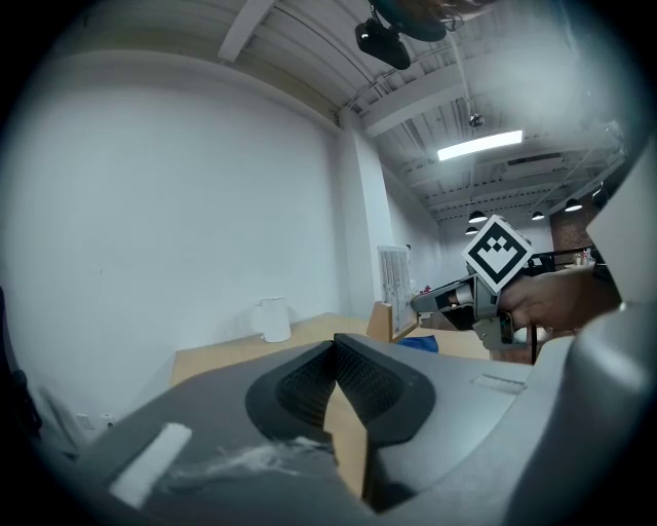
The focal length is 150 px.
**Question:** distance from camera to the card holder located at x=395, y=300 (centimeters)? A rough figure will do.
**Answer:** Measured from the camera, the card holder located at x=395, y=300 is 21 cm away.

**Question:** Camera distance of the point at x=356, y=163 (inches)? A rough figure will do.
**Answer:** The z-distance from the camera to the point at x=356, y=163 is 51 in.

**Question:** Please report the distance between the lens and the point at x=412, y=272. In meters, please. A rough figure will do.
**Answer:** The distance between the lens and the point at x=412, y=272 is 2.65 m.

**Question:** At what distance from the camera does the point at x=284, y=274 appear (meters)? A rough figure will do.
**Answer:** Measured from the camera, the point at x=284, y=274 is 0.97 m away.

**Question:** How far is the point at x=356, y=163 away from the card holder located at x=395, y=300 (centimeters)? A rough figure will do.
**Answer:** The distance of the point at x=356, y=163 from the card holder located at x=395, y=300 is about 145 cm.

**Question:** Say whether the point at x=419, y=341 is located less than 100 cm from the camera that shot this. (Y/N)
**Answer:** Y

